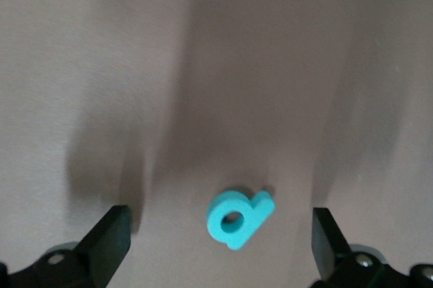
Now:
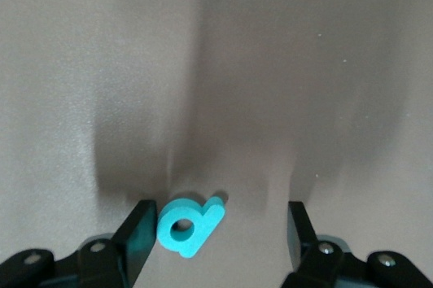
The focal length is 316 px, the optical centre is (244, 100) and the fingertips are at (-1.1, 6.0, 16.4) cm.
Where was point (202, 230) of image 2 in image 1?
[251, 223]
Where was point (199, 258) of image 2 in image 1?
[244, 250]
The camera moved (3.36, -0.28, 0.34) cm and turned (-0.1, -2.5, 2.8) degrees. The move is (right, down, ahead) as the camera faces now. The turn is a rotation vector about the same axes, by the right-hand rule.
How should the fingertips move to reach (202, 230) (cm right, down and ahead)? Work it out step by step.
Same point in image 1: (251, 223)
Lens distortion: small
With the camera's turn undone = (251, 223) rotated by (0.1, 2.5, -2.8) degrees = (271, 222)
Disparity in x = 271 − 202 = 69 px
Pixels from centre = 271 − 244 = 27 px
Depth = (focal length × move right − pixels from centre × move ahead) / disparity = (316 × 3.36 − 27 × 0.34) / 69 = (1061.76 − 9.18) / 69 = 1052.58 / 69 = 15.3 cm
Right of the camera = (x − centre x) × depth / focal length = (202 − 244) × 15.3 / 316 = -2.0 cm
Down from the camera = (y − centre y) × depth / focal length = (230 − 100) × 15.3 / 316 = 6.3 cm
Offset = (right, down, depth) − fingertips = (-2.0, 6.3, 15.3) − (-1.1, 6.0, 16.4) = (-0.9, 0.3, -1.1) cm
Is that point where the fingertips would close? yes
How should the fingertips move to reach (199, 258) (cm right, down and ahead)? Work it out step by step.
Same point in image 1: (244, 250)
Lens distortion: small
With the camera's turn undone = (244, 250) rotated by (0.1, 2.5, -2.8) degrees = (265, 249)
Disparity in x = 265 − 199 = 66 px
Pixels from centre = 265 − 244 = 21 px
Depth = (focal length × move right − pixels from centre × move ahead) / disparity = (316 × 3.36 − 21 × 0.34) / 66 = (1061.76 − 7.14) / 66 = 1054.62 / 66 = 16.0 cm
Right of the camera = (x − centre x) × depth / focal length = (199 − 244) × 16.0 / 316 = -2.3 cm
Down from the camera = (y − centre y) × depth / focal length = (258 − 100) × 16.0 / 316 = 8.0 cm
Offset = (right, down, depth) − fingertips = (-2.3, 8.0, 16.0) − (-1.1, 6.0, 16.4) = (-1.2, 2.0, -0.4) cm
Is that point where the fingertips would close? no
